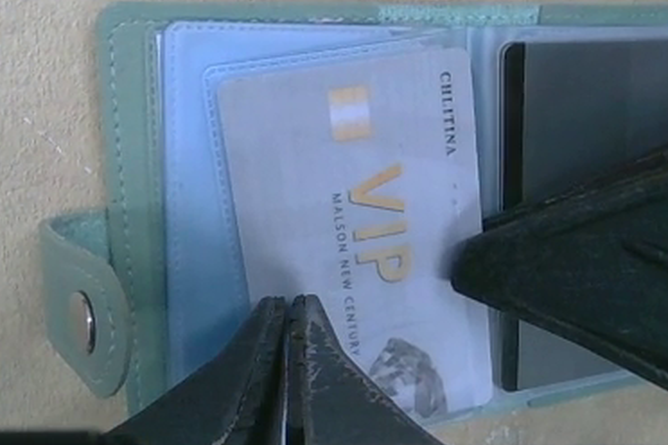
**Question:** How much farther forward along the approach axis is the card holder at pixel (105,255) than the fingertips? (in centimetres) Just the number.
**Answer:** 0.6

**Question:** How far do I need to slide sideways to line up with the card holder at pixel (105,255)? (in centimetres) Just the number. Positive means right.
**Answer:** -3.7

